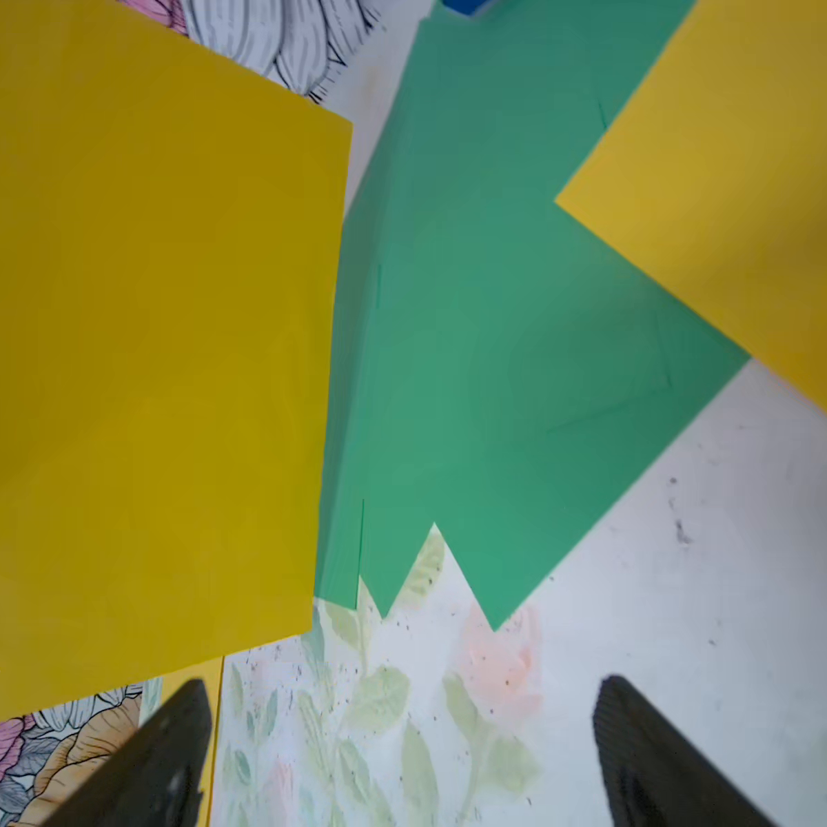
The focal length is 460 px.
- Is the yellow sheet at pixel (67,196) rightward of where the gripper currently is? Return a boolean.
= false
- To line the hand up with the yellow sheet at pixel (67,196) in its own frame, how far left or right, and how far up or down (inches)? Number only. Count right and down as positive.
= -5.8, -3.3
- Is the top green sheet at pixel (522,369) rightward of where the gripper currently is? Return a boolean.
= true
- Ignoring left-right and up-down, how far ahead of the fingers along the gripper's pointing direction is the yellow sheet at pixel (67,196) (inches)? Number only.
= 6.2
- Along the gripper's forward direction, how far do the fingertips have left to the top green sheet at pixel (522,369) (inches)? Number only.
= 5.3
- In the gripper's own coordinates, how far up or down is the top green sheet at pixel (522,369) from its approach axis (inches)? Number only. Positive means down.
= -0.7
